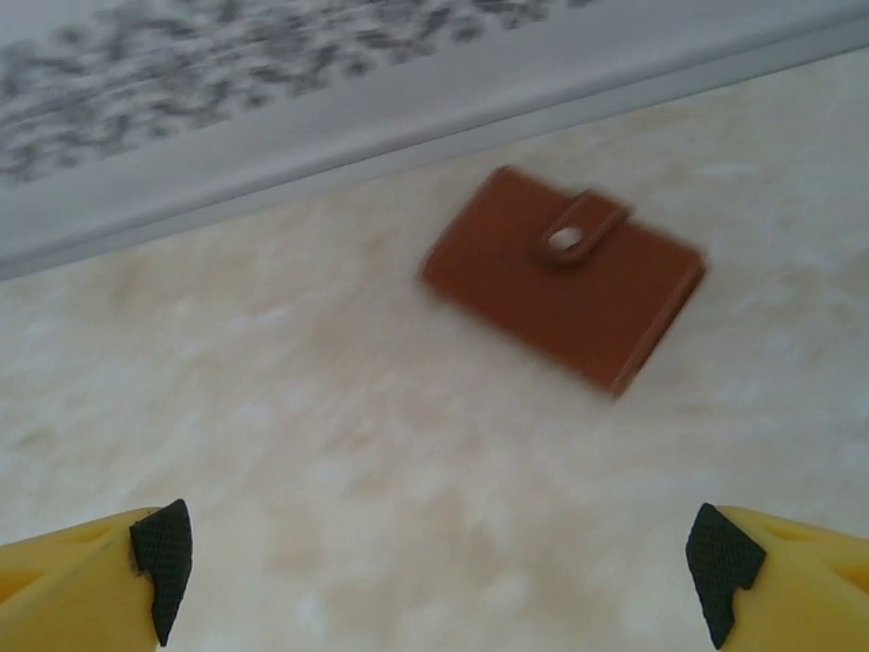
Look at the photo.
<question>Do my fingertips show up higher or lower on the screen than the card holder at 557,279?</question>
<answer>lower</answer>
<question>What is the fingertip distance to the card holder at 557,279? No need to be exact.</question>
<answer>16 centimetres</answer>
